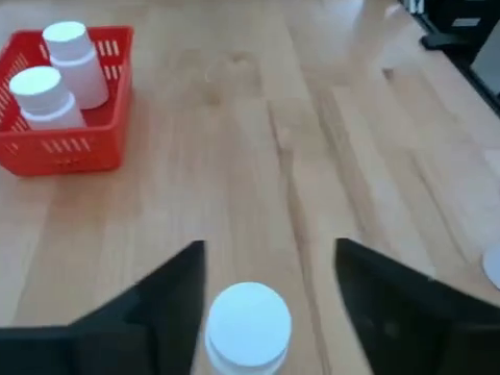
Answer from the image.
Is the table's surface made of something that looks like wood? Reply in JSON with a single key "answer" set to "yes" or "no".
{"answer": "yes"}

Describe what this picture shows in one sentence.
A dark two-fingered gripper is positioned around a white-capped bottle on a wooden tabletop, with a red plastic basket holding two similar white bottles at the upper left.

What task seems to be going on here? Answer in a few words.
Putting white bottles in a basket

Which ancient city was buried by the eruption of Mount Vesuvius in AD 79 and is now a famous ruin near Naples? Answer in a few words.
Pompeii

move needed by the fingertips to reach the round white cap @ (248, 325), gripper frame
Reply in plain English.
Go 0.5 centimeters left, 4.6 centimeters down and 1.7 centimeters forward.

